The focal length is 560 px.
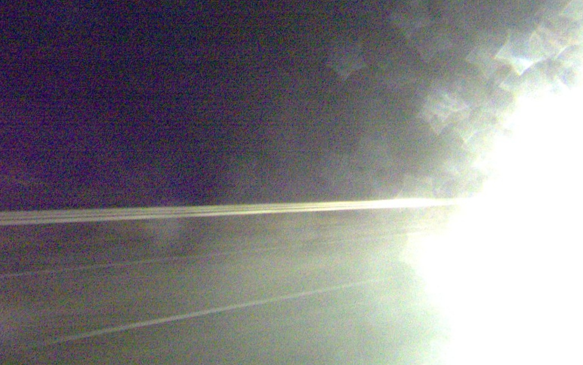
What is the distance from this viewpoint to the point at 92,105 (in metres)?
24.1

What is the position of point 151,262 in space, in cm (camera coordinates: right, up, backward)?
(-256, -141, -998)

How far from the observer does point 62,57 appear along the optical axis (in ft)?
106

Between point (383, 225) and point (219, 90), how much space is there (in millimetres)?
20999

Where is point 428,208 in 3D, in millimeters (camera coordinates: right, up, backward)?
(6819, -1260, -28989)

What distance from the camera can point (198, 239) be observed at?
13869 mm

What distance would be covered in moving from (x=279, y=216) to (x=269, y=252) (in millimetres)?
9921

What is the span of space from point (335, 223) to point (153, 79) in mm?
19724

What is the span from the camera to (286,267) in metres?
9.64

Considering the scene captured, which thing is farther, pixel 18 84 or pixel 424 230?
pixel 18 84

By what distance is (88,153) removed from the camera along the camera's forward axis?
2198 cm

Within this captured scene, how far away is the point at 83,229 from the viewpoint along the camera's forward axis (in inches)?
618

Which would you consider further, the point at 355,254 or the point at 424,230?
the point at 424,230

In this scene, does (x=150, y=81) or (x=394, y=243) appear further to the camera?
(x=150, y=81)

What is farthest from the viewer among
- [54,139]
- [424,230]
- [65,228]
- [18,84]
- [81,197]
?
[54,139]

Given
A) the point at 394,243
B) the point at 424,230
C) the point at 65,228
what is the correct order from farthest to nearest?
the point at 424,230 > the point at 65,228 > the point at 394,243

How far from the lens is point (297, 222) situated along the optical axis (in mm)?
18557

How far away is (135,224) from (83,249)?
391cm

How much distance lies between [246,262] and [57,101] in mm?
16560

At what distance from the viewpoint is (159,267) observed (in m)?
9.37

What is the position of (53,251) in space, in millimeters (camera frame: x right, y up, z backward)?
(-4927, -1384, -11179)

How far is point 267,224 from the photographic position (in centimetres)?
1765

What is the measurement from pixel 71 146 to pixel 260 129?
8.45 m
